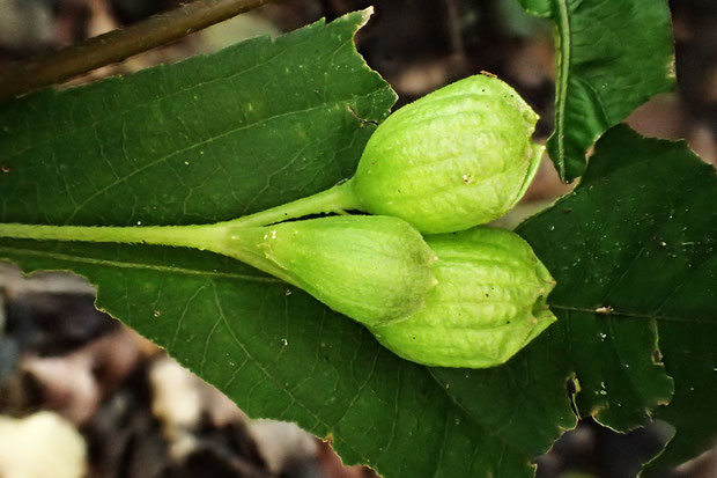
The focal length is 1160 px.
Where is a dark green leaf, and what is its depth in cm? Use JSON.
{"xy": [637, 284], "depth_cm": 13.1}
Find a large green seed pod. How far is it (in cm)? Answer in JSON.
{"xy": [346, 262], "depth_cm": 11.4}
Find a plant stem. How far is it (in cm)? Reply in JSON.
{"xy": [304, 207], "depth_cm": 12.4}
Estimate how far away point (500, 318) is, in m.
0.12
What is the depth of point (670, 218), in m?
0.13
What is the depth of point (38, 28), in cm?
15.4
